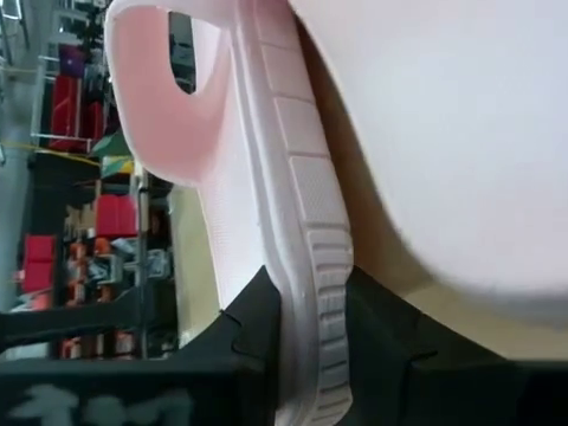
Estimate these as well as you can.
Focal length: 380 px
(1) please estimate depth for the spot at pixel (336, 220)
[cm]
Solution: Its depth is about 9.8 centimetres.
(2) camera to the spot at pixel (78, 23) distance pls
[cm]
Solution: 402.6 centimetres or so.
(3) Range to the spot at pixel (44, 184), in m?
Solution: 4.155 metres.
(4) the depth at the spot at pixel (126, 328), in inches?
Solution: Maybe 21.7 inches.
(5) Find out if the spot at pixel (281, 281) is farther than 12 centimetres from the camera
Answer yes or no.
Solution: No
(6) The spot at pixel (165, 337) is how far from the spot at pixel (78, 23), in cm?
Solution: Looks like 461.7 centimetres.
